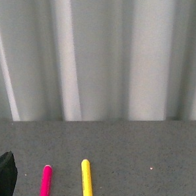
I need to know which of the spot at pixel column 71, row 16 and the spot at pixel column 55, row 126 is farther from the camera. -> the spot at pixel column 55, row 126
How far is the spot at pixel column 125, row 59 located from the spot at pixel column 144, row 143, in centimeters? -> 19.4 cm
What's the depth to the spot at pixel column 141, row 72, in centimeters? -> 60.0 cm
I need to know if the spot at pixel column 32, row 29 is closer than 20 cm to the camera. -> no
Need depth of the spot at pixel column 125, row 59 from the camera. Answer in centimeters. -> 60.8 cm
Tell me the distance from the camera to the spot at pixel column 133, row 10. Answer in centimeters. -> 53.7 cm
